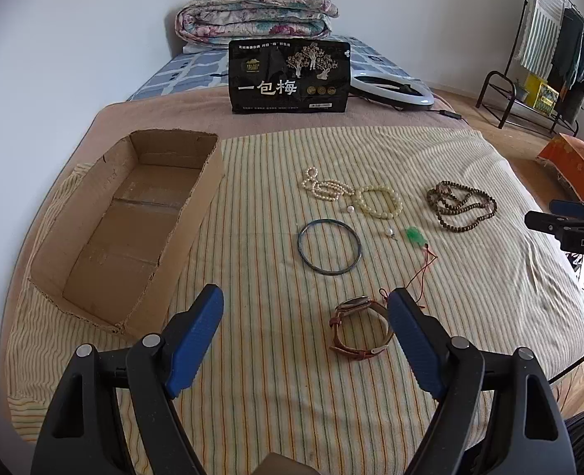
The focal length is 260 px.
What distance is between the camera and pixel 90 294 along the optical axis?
0.721ft

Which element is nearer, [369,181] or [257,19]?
[369,181]

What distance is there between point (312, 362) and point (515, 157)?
166.2cm

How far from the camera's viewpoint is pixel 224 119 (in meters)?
0.444

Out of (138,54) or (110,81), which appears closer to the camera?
(110,81)

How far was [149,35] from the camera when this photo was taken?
62.7cm

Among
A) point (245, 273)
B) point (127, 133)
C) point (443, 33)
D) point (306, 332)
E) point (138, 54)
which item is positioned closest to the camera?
point (306, 332)

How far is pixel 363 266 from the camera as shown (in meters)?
0.263

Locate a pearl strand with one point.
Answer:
[322, 187]

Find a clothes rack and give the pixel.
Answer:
(550, 47)

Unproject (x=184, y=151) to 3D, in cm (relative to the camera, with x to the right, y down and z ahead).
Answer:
(-15.2, -11.8, 32.3)

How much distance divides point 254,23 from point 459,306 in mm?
1246

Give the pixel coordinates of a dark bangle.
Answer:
(330,245)

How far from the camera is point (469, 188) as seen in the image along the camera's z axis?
13.22 inches

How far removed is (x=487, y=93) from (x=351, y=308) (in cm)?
243.2

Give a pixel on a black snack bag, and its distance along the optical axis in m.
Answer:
[289, 78], 0.419 m

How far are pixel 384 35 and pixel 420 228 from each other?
1.705 metres

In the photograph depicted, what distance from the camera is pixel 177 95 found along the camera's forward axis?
521 mm

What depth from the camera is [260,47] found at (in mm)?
375

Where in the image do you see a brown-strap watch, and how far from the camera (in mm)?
[359,328], 225 mm

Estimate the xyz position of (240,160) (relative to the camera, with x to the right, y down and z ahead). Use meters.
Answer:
(-0.077, -0.113, 0.363)

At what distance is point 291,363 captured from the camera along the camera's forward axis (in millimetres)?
206

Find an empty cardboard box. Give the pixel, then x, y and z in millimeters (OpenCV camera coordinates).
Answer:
[124,226], at (-216, -11, 277)
